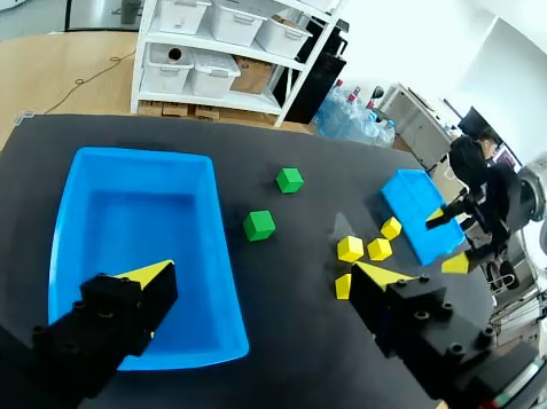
### Quick check: is the green cube at (259, 226) too wide for fingers that open to 0.09 metres?
Nope.

### To put the green cube at (259, 226) where the yellow cube at (351, 245) is, should it go right or left in the photo?
right

